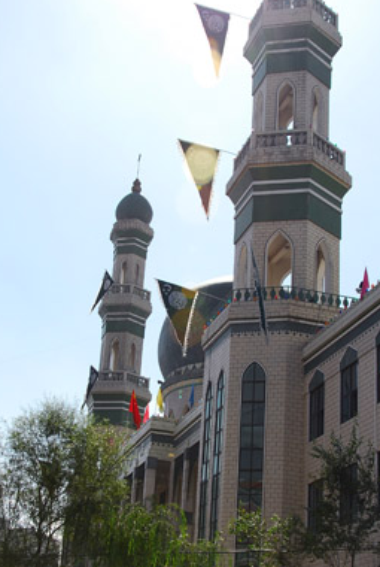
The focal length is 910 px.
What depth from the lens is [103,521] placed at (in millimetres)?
24433

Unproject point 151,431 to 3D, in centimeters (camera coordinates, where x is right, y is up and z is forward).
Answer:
(-228, -872, 5318)

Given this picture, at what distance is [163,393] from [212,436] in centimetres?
2524

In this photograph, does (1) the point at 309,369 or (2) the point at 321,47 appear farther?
(2) the point at 321,47

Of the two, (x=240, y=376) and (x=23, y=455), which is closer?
(x=23, y=455)

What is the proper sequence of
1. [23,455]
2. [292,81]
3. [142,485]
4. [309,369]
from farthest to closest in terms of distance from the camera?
[142,485], [292,81], [309,369], [23,455]

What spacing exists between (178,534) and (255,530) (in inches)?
90.1

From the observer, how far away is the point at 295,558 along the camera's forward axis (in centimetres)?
2380

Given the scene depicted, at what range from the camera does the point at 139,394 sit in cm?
6546

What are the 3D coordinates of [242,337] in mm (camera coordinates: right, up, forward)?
(2141, -2236, 37357)

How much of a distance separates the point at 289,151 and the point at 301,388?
10.6 metres

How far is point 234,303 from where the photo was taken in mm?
38169

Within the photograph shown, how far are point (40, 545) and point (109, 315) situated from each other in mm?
44357

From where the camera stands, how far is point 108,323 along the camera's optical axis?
68224 millimetres

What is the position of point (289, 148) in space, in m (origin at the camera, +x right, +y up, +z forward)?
(4.33, 5.83, 40.08)

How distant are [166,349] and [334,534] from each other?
42.7 m

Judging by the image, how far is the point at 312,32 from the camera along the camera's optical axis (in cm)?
4253

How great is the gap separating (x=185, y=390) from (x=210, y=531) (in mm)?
24836

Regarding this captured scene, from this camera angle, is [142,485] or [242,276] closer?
[242,276]

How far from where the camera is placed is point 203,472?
3889 cm

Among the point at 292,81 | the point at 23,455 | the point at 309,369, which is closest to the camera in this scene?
the point at 23,455

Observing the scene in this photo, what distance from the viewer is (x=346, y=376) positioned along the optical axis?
32423mm

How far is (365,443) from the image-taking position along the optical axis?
29509 millimetres
